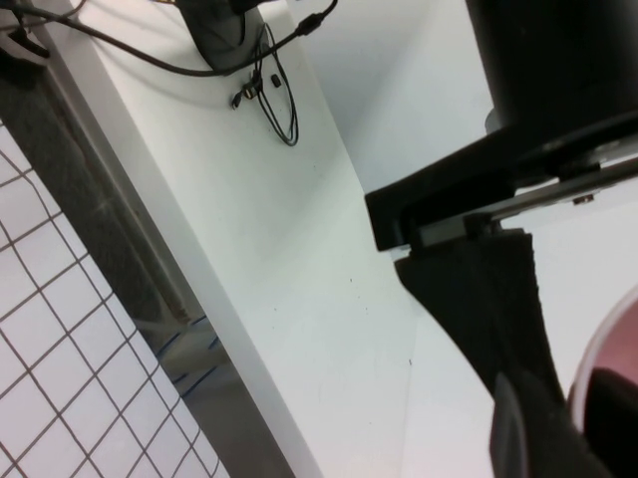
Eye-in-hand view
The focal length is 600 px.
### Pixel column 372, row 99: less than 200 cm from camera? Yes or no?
yes

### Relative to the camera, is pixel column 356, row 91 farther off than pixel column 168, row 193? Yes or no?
yes

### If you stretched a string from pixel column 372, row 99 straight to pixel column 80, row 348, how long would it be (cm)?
77 cm

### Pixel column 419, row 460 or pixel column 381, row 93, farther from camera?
pixel column 381, row 93

